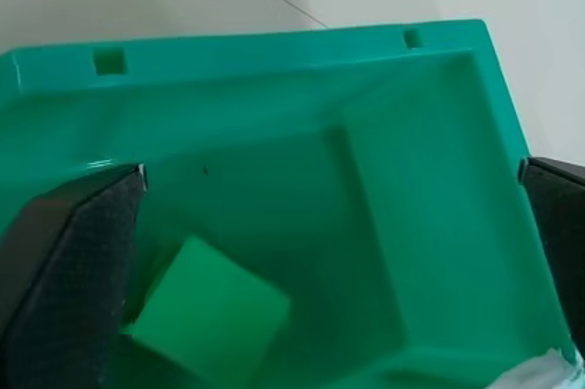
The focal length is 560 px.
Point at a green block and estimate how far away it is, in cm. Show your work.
Location: (210, 315)
Endpoints: (154, 282), (269, 347)
Size in pixels = √((269 - 154)² + (347 - 282)²) = 132 px
Actual size ≈ 4.0 cm
Distance = focal length · actual size / size in pixels = 560 · 4.0 / 132 = 17.0 cm
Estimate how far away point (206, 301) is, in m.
0.159
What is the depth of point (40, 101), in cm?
10.7
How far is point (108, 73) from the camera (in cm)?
10.9
